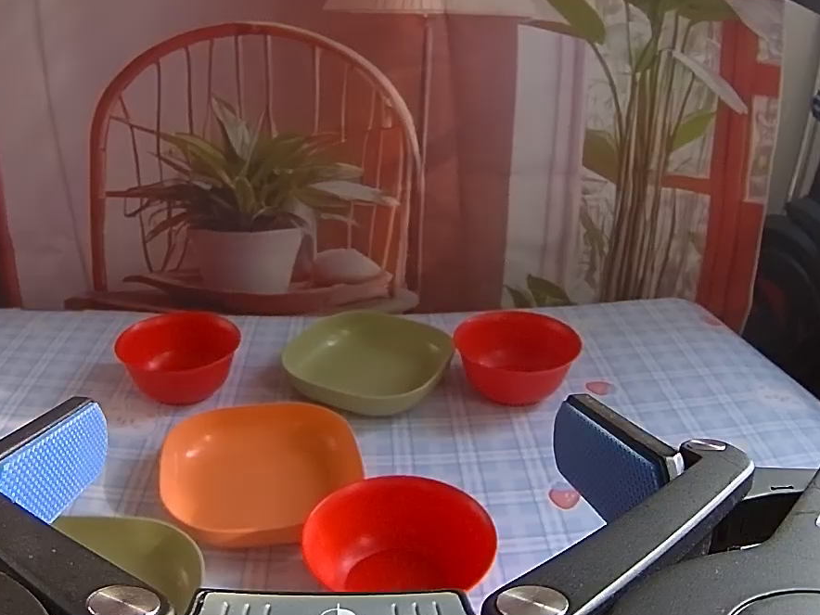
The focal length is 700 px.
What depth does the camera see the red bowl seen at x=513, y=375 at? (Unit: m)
0.569 m
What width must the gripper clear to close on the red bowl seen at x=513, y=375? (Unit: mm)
109 mm
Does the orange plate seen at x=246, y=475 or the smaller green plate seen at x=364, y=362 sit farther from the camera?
The smaller green plate
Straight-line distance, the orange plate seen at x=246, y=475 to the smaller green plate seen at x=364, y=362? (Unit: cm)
20.2 cm
